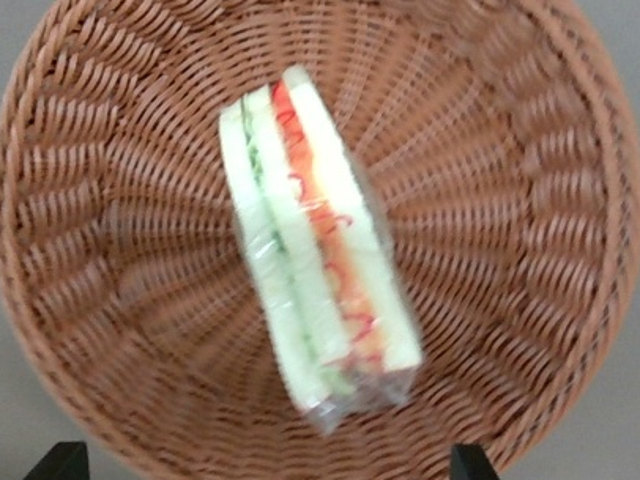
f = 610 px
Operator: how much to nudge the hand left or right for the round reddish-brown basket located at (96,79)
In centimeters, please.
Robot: 9.0 centimeters to the left
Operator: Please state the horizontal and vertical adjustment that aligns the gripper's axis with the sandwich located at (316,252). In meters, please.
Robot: 0.011 meters to the right, 0.044 meters up
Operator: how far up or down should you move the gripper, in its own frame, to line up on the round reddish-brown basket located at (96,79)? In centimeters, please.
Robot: 11.4 centimeters up
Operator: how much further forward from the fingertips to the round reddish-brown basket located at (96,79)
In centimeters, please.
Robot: 13.8 centimeters
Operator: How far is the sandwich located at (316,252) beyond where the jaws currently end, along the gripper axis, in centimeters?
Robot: 6.9 centimeters
